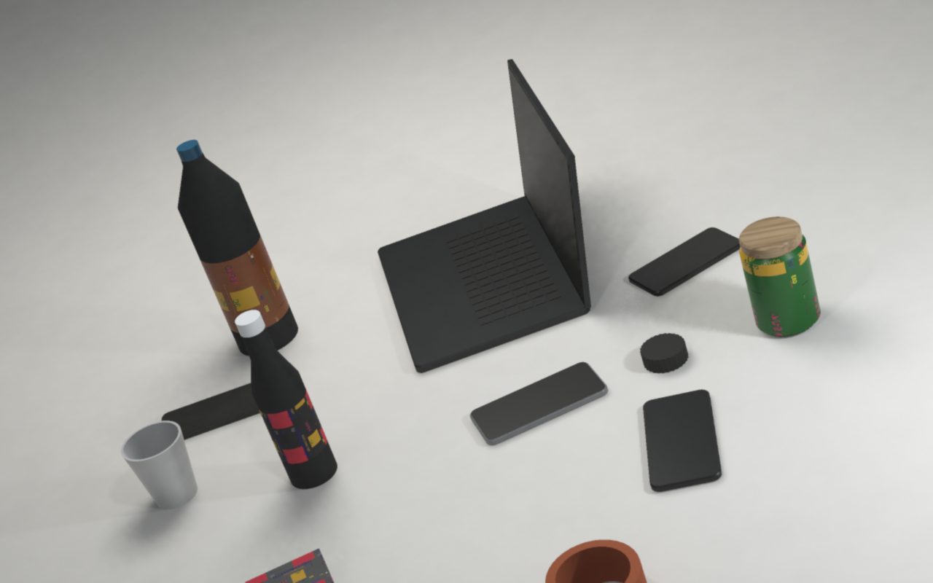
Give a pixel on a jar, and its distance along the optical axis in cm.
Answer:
(779, 276), 183.5 cm

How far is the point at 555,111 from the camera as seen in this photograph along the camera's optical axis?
2.583 meters

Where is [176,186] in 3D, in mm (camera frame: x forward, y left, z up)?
(2768, 503, 183)

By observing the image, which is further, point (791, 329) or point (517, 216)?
point (517, 216)

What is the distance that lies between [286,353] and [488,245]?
1.058ft

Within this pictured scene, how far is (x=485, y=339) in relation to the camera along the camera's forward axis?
2.047 meters

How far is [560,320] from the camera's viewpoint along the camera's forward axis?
204.5cm

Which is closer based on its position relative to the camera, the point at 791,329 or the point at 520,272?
the point at 791,329

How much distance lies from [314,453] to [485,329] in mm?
309

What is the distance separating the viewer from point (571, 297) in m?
2.072

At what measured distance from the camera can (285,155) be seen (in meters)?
2.745

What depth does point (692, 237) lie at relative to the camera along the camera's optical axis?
2.119m

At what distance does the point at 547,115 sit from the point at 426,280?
0.311m

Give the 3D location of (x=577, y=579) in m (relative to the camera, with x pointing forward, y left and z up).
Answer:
(1.610, -0.112, -0.291)

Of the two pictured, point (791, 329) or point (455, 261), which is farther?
point (455, 261)

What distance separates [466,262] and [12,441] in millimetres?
673

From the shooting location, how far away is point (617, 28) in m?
2.795

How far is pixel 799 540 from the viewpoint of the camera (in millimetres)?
1590
